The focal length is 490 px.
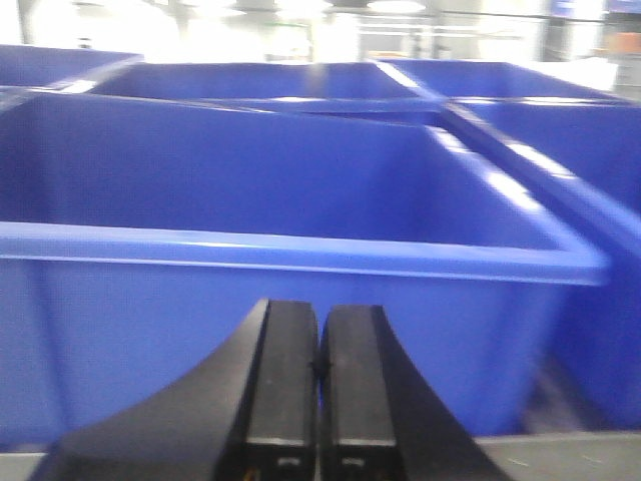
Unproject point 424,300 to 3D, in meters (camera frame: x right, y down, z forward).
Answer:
(0.071, 0.051, 0.306)

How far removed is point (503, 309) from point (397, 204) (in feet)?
1.049

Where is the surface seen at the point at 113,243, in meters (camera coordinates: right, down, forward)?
(-0.107, 0.013, 0.271)

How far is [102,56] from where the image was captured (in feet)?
3.522

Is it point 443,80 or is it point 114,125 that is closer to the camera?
point 114,125

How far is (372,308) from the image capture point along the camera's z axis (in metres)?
0.110

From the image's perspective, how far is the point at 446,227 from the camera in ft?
1.645

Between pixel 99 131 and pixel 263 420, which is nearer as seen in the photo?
pixel 263 420

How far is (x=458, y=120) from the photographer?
1.910 feet

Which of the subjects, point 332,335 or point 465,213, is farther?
point 465,213

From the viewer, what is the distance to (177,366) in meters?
0.316

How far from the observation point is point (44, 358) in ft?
0.997

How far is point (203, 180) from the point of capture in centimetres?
59.3

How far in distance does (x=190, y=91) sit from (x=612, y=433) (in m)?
0.783

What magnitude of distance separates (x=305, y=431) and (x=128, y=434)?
2.6cm

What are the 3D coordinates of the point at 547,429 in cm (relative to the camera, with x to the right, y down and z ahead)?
(17.0, 15.1, 35.6)

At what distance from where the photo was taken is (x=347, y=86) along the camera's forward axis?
894 millimetres

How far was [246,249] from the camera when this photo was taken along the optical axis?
0.273 m

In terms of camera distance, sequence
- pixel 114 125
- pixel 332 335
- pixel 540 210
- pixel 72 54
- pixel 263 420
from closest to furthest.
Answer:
pixel 263 420
pixel 332 335
pixel 540 210
pixel 114 125
pixel 72 54

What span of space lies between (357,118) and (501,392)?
351 millimetres

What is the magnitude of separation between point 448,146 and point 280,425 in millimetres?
474

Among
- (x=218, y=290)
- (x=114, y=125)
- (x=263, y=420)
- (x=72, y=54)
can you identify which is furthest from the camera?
(x=72, y=54)

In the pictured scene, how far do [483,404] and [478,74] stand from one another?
925 mm
